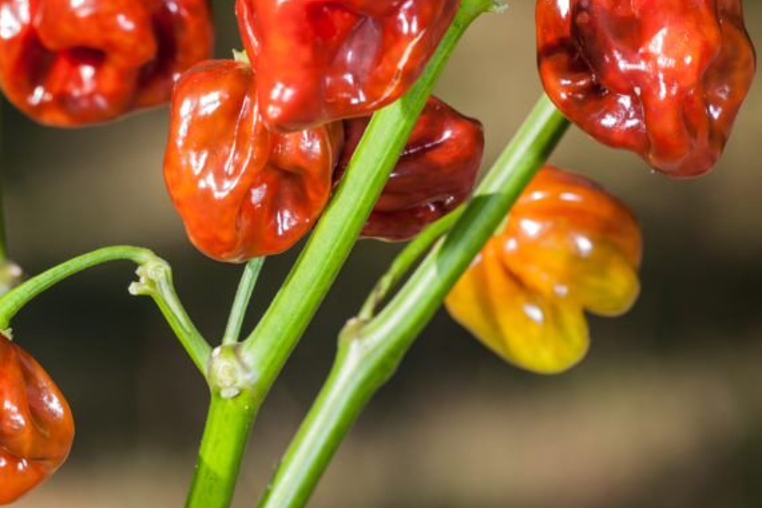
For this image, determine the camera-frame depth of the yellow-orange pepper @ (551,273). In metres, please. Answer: 0.38 metres
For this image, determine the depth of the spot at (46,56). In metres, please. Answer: 0.38 metres
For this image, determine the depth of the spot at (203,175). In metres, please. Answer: 0.29 metres
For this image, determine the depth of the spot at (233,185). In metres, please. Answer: 0.29 metres
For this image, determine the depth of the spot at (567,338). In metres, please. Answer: 0.39 metres
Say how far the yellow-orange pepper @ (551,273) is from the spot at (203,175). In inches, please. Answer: 5 inches
